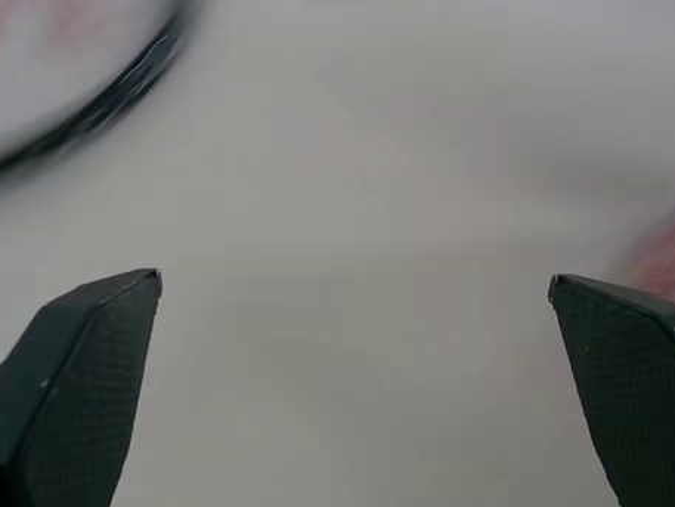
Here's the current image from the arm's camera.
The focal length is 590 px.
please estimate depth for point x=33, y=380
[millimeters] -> Point x=33, y=380 has a depth from the camera of 62mm.
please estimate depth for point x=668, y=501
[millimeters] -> Point x=668, y=501 has a depth from the camera of 72mm.
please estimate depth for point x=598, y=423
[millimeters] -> Point x=598, y=423 has a depth from the camera of 89mm.
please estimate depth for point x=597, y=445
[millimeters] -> Point x=597, y=445 has a depth from the camera of 90mm.
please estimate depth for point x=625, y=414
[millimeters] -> Point x=625, y=414 has a depth from the camera of 82mm.
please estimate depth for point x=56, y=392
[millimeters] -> Point x=56, y=392 has a depth from the camera of 62mm.
